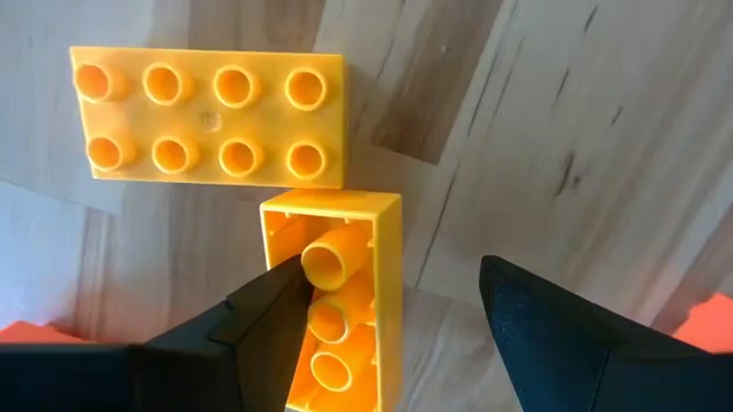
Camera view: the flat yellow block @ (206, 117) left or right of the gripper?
The answer is left.
